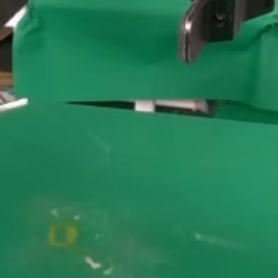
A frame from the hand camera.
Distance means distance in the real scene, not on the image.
1. Distance of the point at (6,229) relative to the point at (89,33)? Reply in plain English.
Approximately 74.9 centimetres.
2. What depth does the camera see the point at (61,108) at? Reply in plain English.
91.1 centimetres or so.
3. Check whether the point at (69,92) lies at a greater depth than the point at (6,229). (yes/no)
yes
